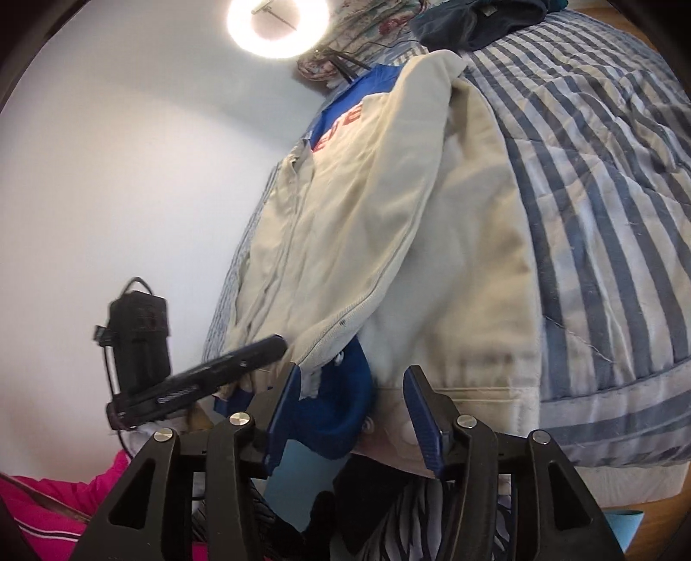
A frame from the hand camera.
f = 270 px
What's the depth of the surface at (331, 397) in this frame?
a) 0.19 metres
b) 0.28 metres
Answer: a
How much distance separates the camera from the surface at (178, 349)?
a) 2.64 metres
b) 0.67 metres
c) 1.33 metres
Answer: b
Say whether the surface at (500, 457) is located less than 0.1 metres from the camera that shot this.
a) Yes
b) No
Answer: a
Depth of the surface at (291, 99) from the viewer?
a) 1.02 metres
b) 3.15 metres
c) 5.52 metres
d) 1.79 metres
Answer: a
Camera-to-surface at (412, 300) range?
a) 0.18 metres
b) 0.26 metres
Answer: a
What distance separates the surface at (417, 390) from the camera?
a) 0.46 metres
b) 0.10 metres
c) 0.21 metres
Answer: b
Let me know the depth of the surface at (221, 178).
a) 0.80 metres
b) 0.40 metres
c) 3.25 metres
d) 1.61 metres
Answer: a
